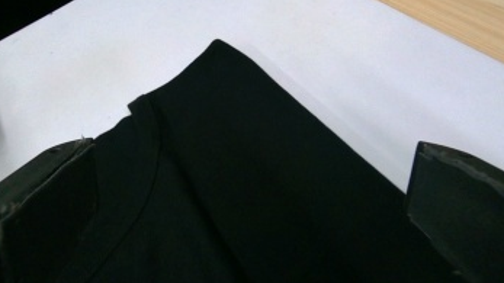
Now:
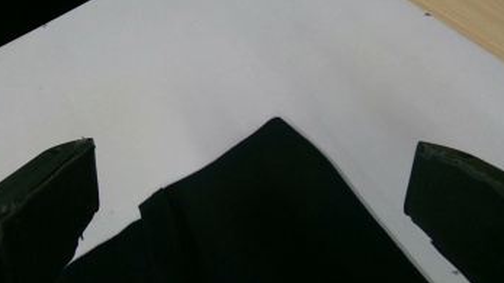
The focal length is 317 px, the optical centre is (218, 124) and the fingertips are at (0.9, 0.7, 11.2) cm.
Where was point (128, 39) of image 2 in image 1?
[115, 14]
